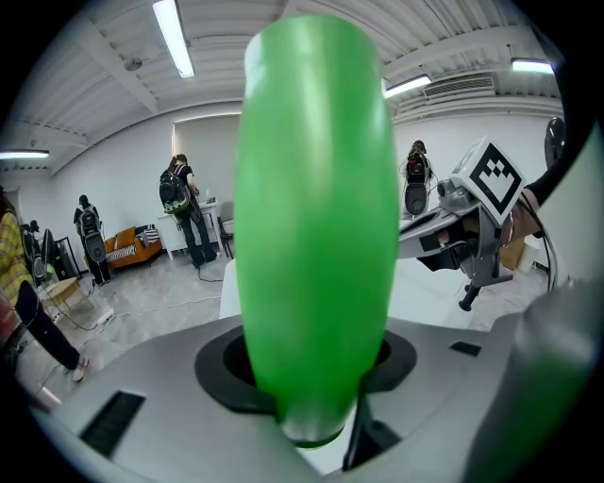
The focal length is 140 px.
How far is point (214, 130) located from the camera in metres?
2.004

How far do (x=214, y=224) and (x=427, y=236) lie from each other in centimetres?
251.8

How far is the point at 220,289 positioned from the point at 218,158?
2337 mm

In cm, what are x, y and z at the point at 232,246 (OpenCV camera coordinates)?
(-119.5, 11.7, 229.2)

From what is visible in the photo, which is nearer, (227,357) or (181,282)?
(227,357)

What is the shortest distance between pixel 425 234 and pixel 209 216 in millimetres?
2474

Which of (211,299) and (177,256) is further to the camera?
(177,256)

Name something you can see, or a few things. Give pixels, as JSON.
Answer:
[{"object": "bottle", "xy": [316, 218]}]

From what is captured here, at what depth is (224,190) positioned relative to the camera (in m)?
2.435

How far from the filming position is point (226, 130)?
2.089m

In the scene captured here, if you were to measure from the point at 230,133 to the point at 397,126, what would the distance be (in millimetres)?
3730

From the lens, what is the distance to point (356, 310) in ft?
0.171

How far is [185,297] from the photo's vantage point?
1.124 meters

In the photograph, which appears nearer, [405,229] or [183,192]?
[405,229]

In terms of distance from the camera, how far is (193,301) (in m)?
1.094

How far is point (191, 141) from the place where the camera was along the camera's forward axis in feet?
6.194

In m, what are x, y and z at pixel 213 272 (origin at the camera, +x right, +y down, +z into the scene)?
(-1.093, 0.400, 1.568)

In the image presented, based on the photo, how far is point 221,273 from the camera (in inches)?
61.02
